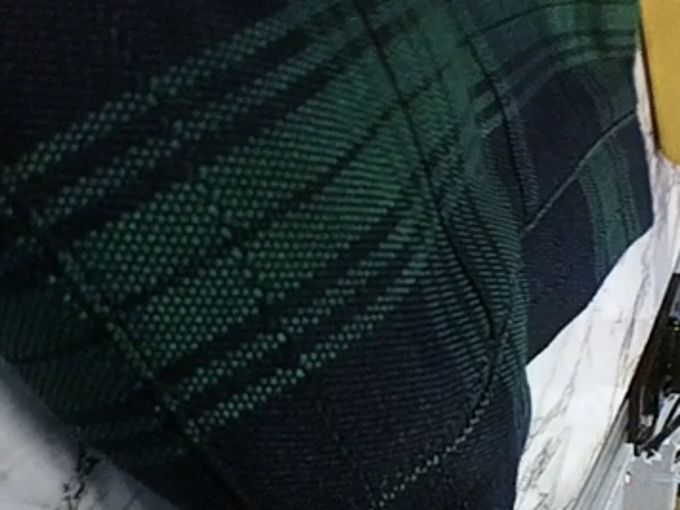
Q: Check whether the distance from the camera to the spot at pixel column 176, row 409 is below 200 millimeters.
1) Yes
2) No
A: 1
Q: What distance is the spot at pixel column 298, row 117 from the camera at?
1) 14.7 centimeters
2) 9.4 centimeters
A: 2
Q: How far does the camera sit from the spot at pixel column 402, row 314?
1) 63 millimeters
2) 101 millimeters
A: 2
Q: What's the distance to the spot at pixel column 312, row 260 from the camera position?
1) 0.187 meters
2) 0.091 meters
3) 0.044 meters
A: 2
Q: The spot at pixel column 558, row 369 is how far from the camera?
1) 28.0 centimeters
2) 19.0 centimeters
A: 1
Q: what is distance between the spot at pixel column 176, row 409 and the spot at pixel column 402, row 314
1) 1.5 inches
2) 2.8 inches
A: 1
